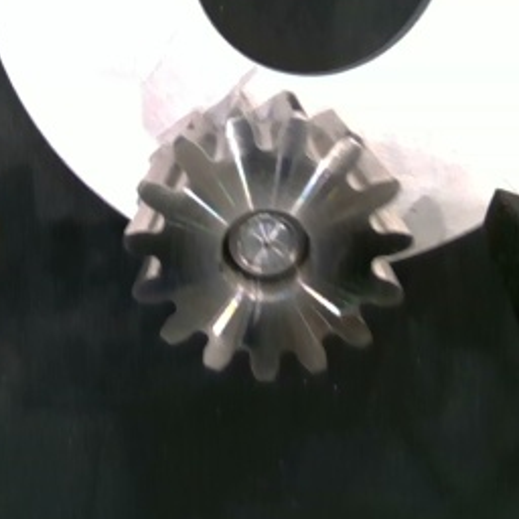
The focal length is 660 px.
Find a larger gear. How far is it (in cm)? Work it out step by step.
Pixel: (266, 232)
Endpoints: (154, 155), (360, 310)
Size in the image = sqrt((360 - 154)^2 + (310 - 155)^2) = 258 px
Real size: about 4.3 cm
Distance from the camera = focal length * real size / size in the image = 660 * 4.3 / 258 = 11.0 cm
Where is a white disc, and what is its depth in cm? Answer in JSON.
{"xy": [483, 98], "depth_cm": 13.5}
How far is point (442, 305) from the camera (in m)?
0.156
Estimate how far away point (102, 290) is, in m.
0.162
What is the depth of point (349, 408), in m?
0.167
